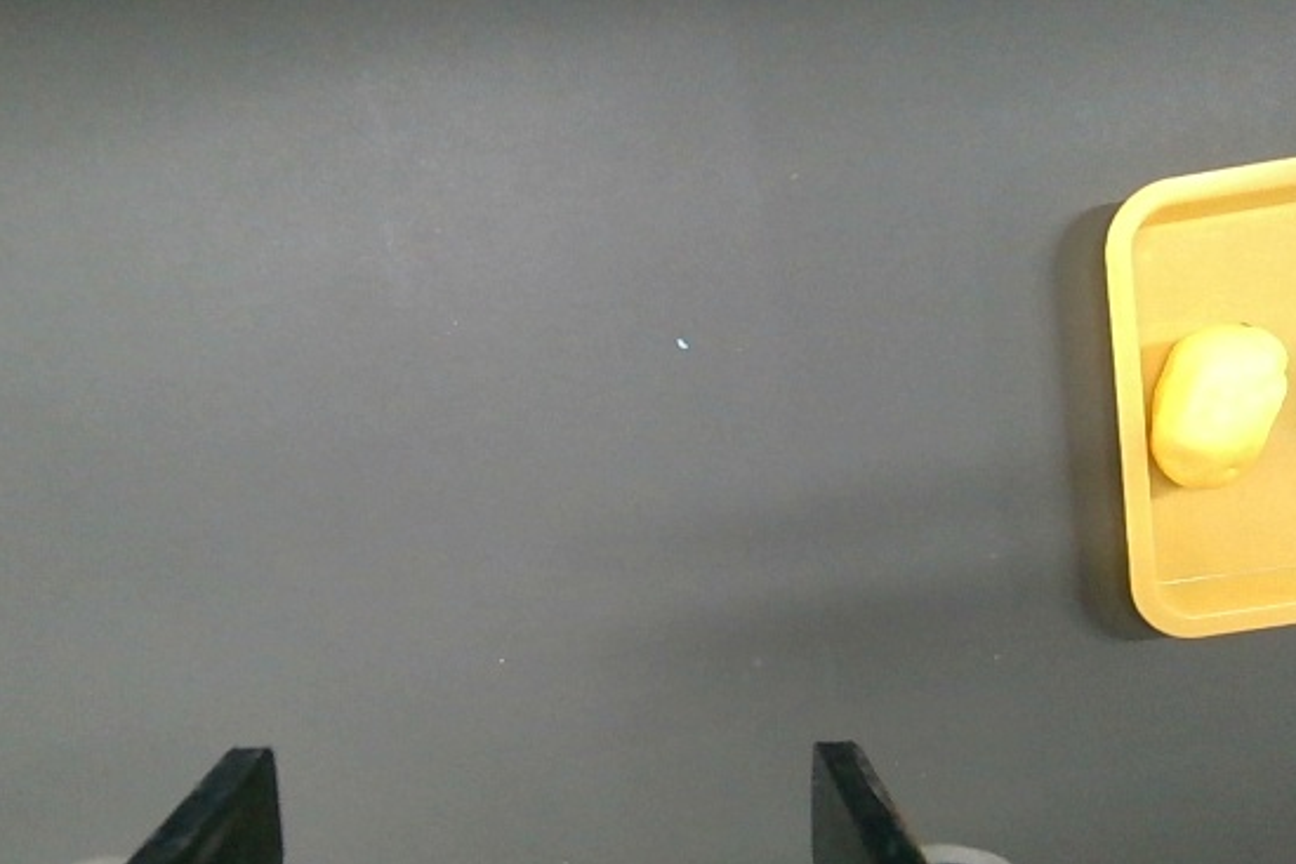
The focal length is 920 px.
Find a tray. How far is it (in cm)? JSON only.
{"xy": [1235, 596], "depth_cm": 53.9}
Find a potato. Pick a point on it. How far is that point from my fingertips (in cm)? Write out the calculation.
Where the fingertips would meet: at (548, 804), depth ≈ 16.4 cm
Potato: at (1217, 408), depth ≈ 48.5 cm
Ahead = object depth - fingertip depth = 48.5 - 16.4 = 32.1 cm
Right of the fingertips ≈ 33.7 cm
Down from the fingertips ≈ -9.0 cm
Total distance = √(ahead² + right² + down²) = √(32.1² + 33.7² + (-9.0)²) = 47.4 cm
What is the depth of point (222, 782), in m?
0.136
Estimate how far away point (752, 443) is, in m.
0.545
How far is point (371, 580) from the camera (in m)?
0.564
